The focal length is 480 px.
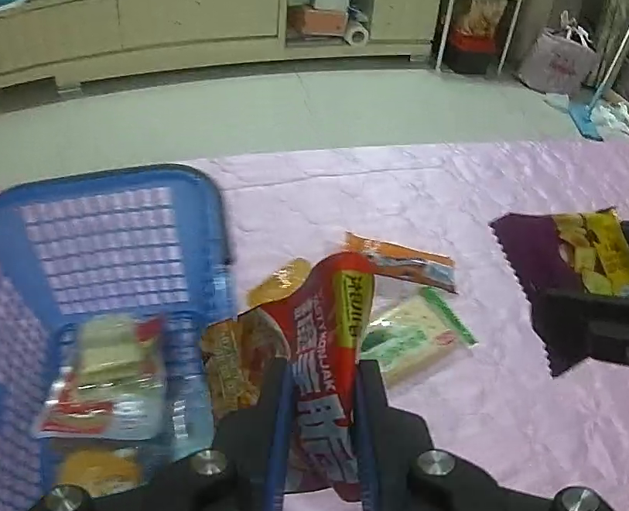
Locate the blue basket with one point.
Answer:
(65, 224)

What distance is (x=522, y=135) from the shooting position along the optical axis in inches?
57.16

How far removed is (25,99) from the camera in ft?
4.61

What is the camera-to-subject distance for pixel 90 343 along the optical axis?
310mm

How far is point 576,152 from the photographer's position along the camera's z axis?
0.59 metres

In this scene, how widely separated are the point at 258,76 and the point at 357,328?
5.186 ft

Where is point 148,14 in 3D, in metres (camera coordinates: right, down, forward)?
(-0.535, -0.769, 1.313)

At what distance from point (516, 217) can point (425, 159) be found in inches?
16.73

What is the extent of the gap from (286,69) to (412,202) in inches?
49.96

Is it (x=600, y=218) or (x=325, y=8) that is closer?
(x=600, y=218)

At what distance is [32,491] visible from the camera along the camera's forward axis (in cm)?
24.5

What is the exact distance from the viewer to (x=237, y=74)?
5.061 ft

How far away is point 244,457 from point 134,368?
235mm

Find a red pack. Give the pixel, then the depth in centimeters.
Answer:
(332, 340), 10.9 centimeters

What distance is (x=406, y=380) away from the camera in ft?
1.14

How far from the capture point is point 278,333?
0.434 ft

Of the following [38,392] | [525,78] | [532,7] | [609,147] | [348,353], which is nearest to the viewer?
[348,353]

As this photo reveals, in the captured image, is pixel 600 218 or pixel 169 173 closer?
pixel 600 218

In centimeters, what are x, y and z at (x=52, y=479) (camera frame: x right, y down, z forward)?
(-17.8, 15.3, 26.1)
